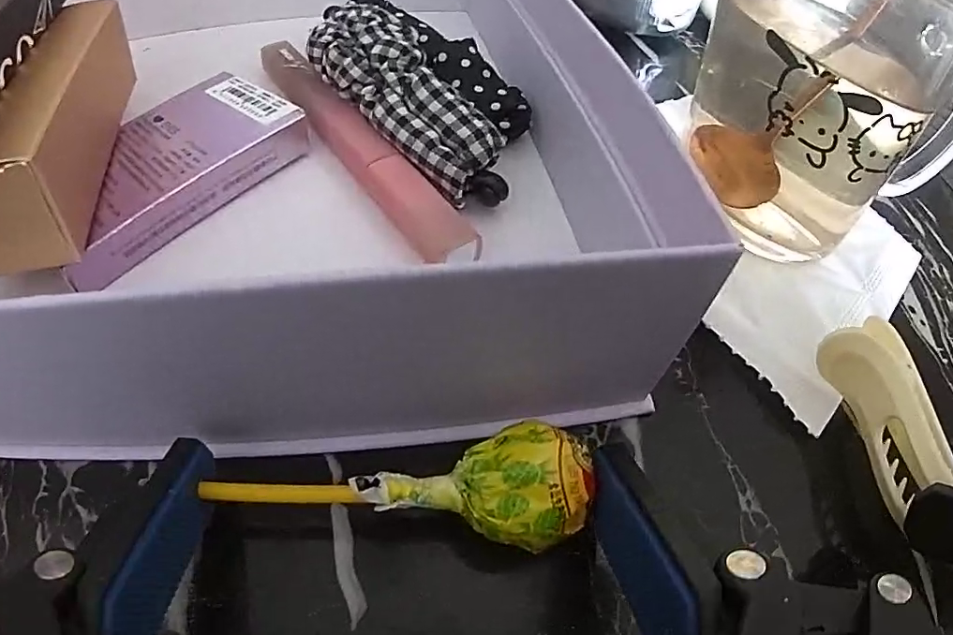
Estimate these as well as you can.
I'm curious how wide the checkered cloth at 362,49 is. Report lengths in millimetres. 24 millimetres
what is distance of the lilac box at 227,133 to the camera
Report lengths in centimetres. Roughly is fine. 17 centimetres
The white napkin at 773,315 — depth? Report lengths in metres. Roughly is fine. 0.15 metres
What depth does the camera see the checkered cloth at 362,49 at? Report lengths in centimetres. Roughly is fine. 18 centimetres
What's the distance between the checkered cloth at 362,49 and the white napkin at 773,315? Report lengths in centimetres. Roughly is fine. 16 centimetres
